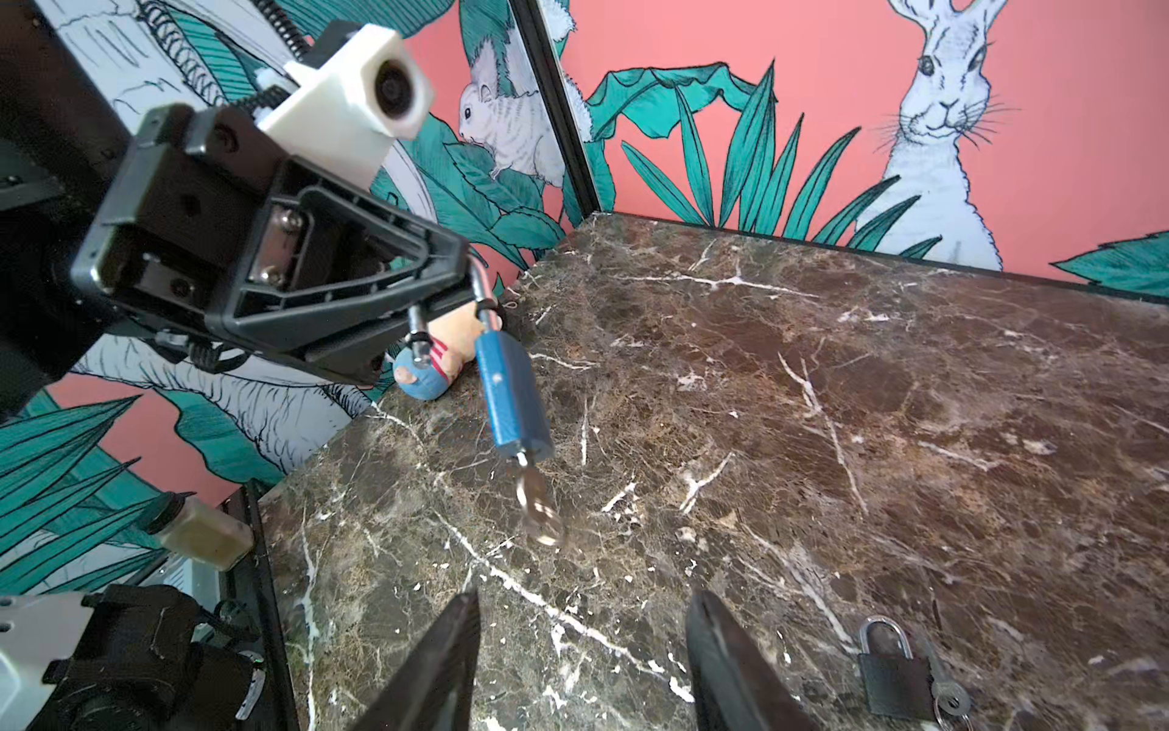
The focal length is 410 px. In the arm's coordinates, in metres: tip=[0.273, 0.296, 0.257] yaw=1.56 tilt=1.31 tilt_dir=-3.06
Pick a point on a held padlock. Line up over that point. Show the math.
Held padlock: pixel (512, 400)
Where the gripper would land: below the image
Gap right in the image ~ -0.011 m
Gap up in the image ~ 0.047 m
Image right, in the arm's axes = (cos(yaw), sin(yaw)) = (cos(1.56), sin(1.56)) = (0.011, 1.000)
Image up, in the arm's axes = (-sin(yaw), cos(yaw)) = (-1.000, 0.011)
Move = gap right * image right + gap up * image up = -0.011 * (0.011, 1.000) + 0.047 * (-1.000, 0.011) = (-0.047, -0.010) m
New position = tip + move = (0.273, 0.296) + (-0.047, -0.010) = (0.226, 0.286) m
Distance to move = sqrt((-0.047)**2 + (-0.010)**2) = 0.048 m
Lined up before moving (within 0.02 m)? 0.048 >= 0.02, so no
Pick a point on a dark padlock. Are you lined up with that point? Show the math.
Dark padlock: pixel (896, 671)
Where the gripper would land: below the image
Gap right in the image ~ 0.122 m
Gap up in the image ~ 0.032 m
Image right, in the arm's axes = (cos(yaw), sin(yaw)) = (cos(1.56), sin(1.56)) = (0.011, 1.000)
Image up, in the arm's axes = (-sin(yaw), cos(yaw)) = (-1.000, 0.011)
Move = gap right * image right + gap up * image up = 0.122 * (0.011, 1.000) + 0.032 * (-1.000, 0.011) = (-0.031, 0.122) m
New position = tip + move = (0.273, 0.296) + (-0.031, 0.122) = (0.242, 0.418) m
Distance to move = sqrt((-0.031)**2 + 0.122**2) = 0.126 m
Lined up (within 0.02 m)? 0.126 >= 0.02, so no
